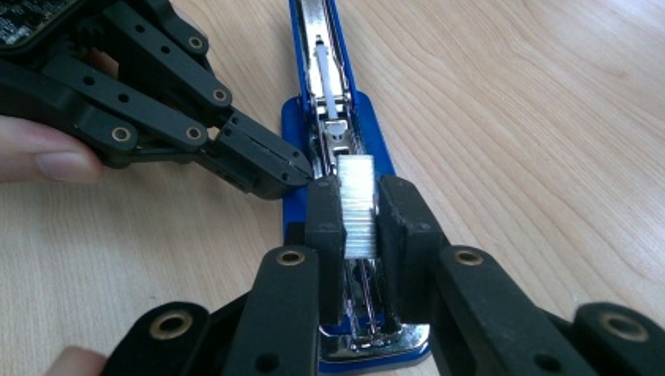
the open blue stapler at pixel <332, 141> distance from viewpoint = 14 centimetres
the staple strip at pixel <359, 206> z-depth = 10 centimetres
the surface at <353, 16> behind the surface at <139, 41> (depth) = 12 centimetres
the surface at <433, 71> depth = 21 centimetres
